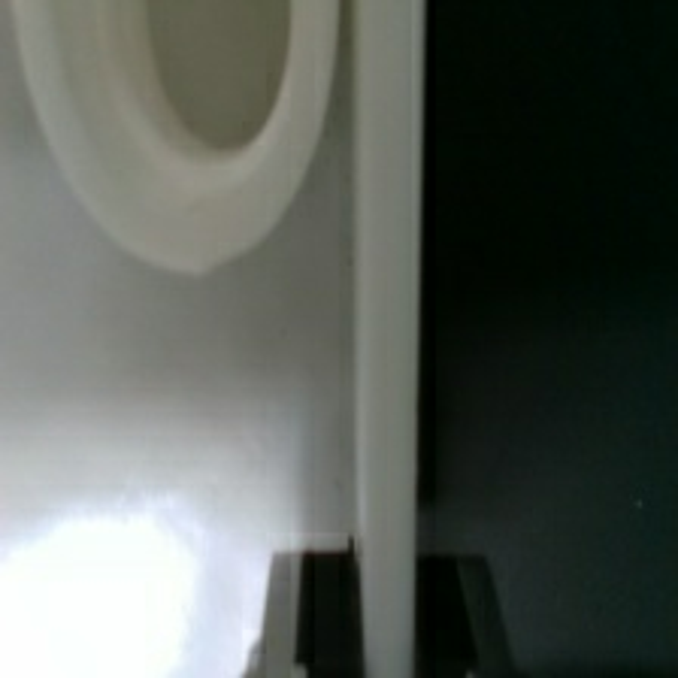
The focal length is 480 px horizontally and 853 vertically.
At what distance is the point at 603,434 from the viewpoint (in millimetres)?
99

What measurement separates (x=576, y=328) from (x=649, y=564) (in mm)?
37

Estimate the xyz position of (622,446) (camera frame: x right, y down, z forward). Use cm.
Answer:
(5.8, 1.3, 10.0)

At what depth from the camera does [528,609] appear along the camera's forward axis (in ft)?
0.344

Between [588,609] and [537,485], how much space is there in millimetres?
22

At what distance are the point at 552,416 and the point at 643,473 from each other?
0.072 feet

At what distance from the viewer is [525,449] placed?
0.099 metres

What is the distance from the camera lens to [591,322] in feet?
0.311

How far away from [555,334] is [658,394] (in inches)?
0.93

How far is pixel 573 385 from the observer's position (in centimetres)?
9.7

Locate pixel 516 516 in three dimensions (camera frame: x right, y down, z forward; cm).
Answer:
(3.6, 2.2, 10.1)

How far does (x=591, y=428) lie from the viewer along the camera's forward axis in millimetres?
99

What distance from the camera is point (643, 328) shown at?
0.096 meters

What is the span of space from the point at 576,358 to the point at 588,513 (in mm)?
20

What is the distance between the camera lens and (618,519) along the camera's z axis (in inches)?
4.03

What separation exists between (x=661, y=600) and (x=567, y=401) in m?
0.037

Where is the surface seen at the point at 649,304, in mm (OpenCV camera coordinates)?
(60, -3, 95)

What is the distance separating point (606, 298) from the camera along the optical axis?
0.309ft
